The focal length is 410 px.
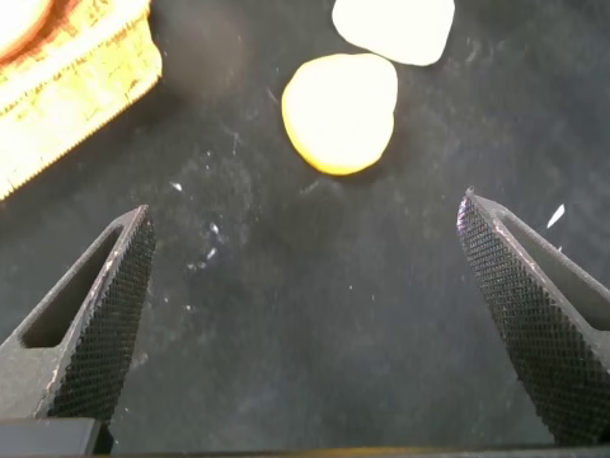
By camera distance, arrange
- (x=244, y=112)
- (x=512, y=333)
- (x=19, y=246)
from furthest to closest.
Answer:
(x=244, y=112) > (x=19, y=246) > (x=512, y=333)

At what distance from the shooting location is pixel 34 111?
209 mm

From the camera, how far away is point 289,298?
0.25 meters

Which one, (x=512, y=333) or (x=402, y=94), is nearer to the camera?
(x=512, y=333)

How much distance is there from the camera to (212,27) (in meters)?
0.30

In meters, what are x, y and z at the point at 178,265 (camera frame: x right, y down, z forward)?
(-0.077, 0.022, 0.244)

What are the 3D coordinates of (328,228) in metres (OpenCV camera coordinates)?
(0.015, 0.000, 0.269)

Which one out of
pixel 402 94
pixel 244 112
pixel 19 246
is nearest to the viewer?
pixel 19 246

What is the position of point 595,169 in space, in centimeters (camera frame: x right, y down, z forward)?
(21.7, -4.4, 32.2)

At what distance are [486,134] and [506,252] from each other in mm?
244

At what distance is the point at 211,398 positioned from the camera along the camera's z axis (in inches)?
8.87

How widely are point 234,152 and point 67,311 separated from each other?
20.5 cm

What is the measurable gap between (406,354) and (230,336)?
106mm

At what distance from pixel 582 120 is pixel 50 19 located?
402mm

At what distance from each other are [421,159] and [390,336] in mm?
126

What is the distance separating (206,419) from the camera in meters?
0.22

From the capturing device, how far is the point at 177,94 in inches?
10.89

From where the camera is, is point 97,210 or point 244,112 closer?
point 97,210

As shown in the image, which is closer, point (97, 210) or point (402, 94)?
point (97, 210)

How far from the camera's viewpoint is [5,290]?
221 mm

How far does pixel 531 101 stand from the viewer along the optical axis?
0.33 meters

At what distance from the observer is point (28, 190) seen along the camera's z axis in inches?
9.40

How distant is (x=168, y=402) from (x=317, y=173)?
0.17 m
